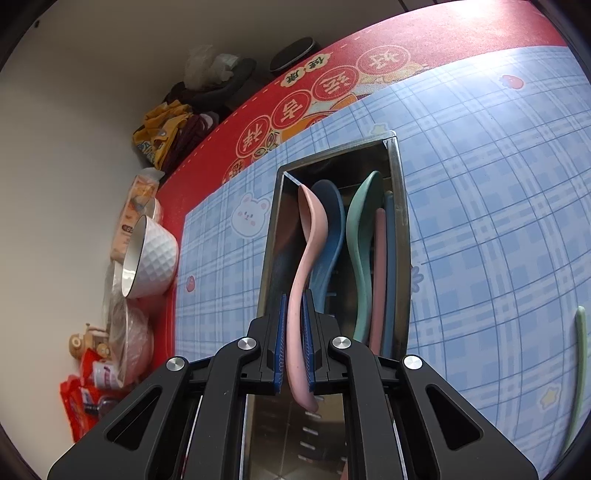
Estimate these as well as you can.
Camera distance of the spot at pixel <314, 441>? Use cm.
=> 12.6
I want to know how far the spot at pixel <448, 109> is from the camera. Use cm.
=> 13.3
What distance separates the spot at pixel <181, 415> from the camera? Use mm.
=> 50
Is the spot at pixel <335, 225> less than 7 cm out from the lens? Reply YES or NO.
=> NO
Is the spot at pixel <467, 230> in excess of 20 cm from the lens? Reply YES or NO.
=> NO
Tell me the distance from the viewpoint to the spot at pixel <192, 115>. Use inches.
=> 26.0
